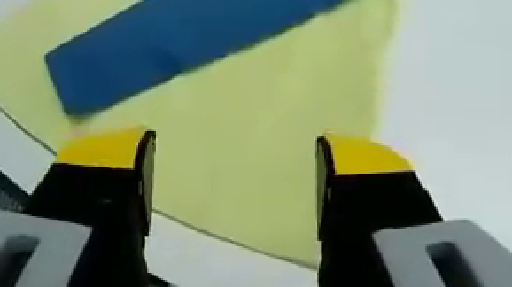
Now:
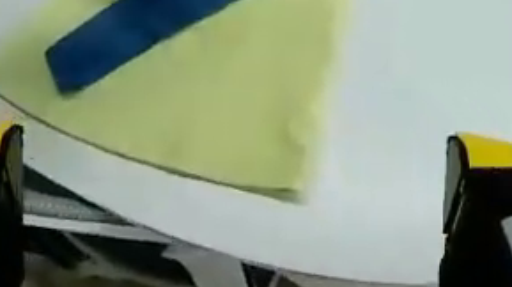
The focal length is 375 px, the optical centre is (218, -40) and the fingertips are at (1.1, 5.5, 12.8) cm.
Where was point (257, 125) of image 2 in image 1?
[293, 190]
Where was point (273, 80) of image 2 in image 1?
[309, 140]
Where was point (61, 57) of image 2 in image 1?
[65, 67]
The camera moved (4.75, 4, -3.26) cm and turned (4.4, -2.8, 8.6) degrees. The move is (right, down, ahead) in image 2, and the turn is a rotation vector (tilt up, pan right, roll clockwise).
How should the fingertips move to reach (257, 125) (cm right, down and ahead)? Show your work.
In image 1: (293, 190)
Lens distortion: too large to triangulate
Estimated depth ~ 19.9 cm
Right of the camera ~ 2.2 cm
Down from the camera ~ 9.4 cm
Offset = (right, down, depth) - fingertips = (2.2, 9.4, 19.9) - (1.1, 5.5, 12.8) = (1.1, 3.9, 7.1) cm
Between the fingers? no
